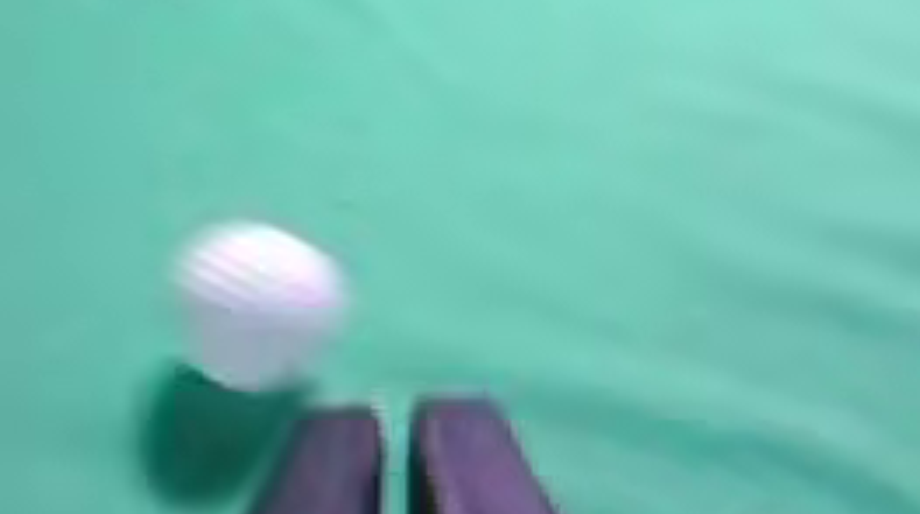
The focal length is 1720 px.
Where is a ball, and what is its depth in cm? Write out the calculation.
Pixel: (257, 288)
Edges: (260, 225), (260, 389)
Span in the image = 389 − 225 = 164 px
True span ≈ 3.9 cm
Distance from the camera = focal length × true span / span in the image = 1720 × 3.9 / 164 = 40.9 cm
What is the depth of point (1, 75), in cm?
52.0
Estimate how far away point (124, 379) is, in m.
0.431
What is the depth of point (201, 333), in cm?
40.9
